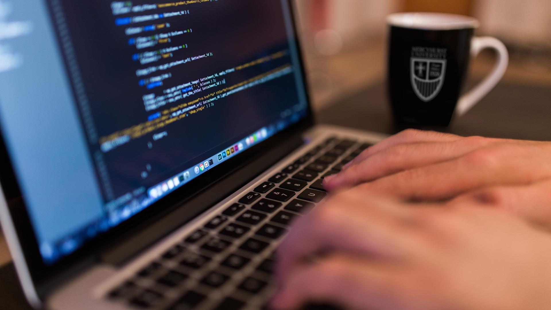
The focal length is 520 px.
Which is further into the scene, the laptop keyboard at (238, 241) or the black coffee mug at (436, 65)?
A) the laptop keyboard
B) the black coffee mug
B)
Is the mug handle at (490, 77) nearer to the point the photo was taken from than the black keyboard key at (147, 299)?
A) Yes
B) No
B)
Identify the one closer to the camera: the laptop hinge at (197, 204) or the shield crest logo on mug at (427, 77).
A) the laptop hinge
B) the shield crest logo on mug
A)
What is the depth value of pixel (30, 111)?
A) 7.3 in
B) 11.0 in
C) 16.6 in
B)
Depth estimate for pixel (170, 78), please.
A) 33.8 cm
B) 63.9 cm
A)
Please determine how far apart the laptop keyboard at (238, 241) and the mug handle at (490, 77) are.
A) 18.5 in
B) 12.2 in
B)
